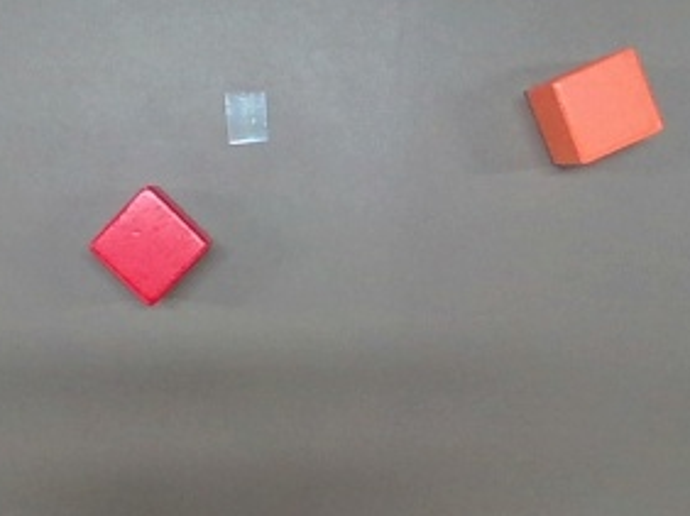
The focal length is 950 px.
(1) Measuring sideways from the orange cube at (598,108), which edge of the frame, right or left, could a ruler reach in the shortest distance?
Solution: right
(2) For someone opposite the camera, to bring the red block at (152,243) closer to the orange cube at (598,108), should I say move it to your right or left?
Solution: left
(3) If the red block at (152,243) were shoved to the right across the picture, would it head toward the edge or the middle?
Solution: the middle
